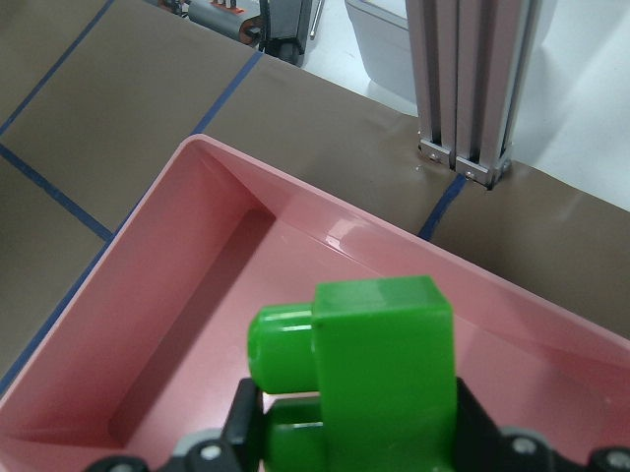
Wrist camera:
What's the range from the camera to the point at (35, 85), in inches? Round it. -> 22 inches.
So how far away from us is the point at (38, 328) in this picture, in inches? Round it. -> It's about 17 inches away.
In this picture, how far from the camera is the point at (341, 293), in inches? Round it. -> About 5 inches.
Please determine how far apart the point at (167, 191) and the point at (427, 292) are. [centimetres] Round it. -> Close to 24 centimetres.
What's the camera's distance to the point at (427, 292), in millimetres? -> 134 millimetres from the camera.
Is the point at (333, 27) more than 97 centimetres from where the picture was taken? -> No.
